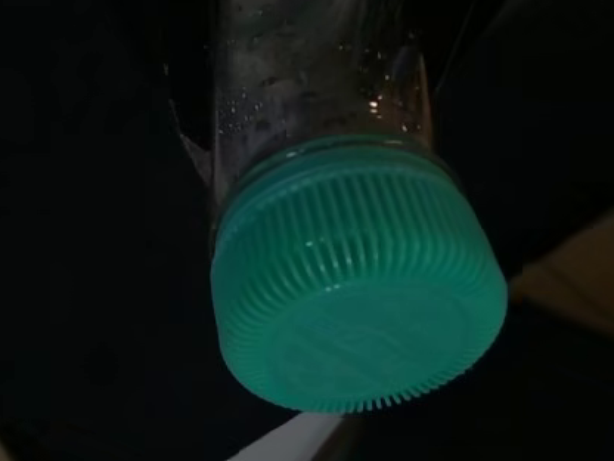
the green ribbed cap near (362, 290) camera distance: 2.5 in.
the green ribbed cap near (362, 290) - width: 1.3 in.
